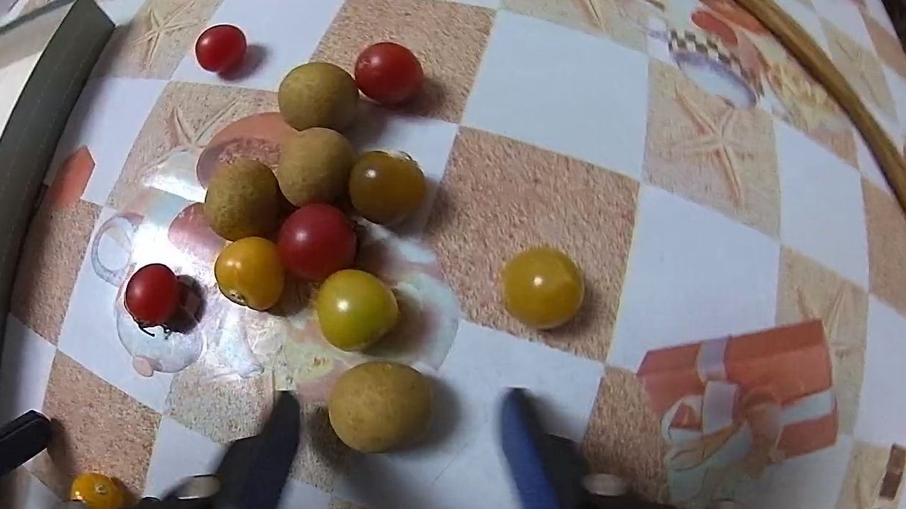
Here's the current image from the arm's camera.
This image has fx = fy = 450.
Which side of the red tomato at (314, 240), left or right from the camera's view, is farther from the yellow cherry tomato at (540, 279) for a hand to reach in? left
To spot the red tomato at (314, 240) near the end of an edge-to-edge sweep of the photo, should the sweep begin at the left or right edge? right
